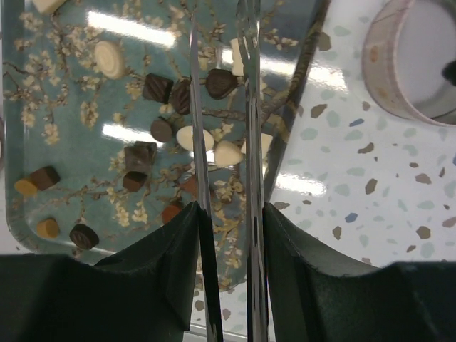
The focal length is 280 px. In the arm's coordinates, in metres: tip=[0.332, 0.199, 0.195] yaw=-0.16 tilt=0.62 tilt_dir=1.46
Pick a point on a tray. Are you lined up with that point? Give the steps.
Tray: at (72, 119)
Spot straight below the gripper: (238, 153)
Offset right in the image ≈ -0.188 m
Offset up in the image ≈ 0.037 m
Image right, in the arm's axes = (cos(yaw), sin(yaw)) = (cos(-0.16), sin(-0.16)) = (0.987, -0.159)
Image up, in the arm's axes = (-sin(yaw), cos(yaw)) = (0.159, 0.987)
Move = offset right · image right + offset up · image up = -0.188 · (0.987, -0.159) + 0.037 · (0.159, 0.987) = (-0.180, 0.066) m
New position = tip + move = (0.332, 0.199) + (-0.180, 0.066) = (0.152, 0.265) m
Distance to move = √((-0.180)² + 0.066²) = 0.192 m
Lined up (within 0.02 m)? 0.192 ≥ 0.02, so no
